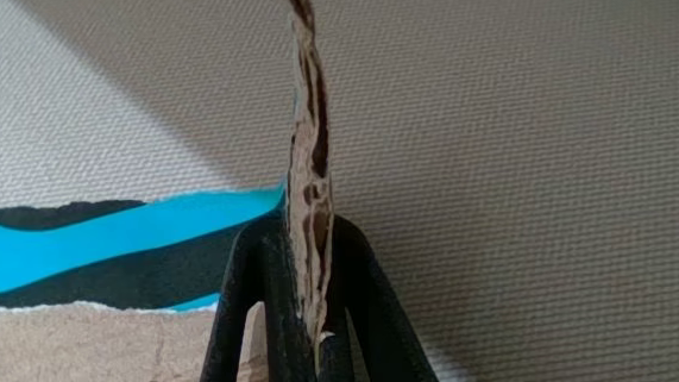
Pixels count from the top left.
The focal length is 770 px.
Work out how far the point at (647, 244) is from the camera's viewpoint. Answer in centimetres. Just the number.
13.8

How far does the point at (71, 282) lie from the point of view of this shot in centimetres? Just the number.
13.1

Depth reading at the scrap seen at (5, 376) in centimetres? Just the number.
12.0

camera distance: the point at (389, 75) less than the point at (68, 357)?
no

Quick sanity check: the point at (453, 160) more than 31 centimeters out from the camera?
no

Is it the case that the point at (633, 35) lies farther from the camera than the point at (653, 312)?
yes

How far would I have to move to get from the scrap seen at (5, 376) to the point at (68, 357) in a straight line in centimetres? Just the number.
1.1

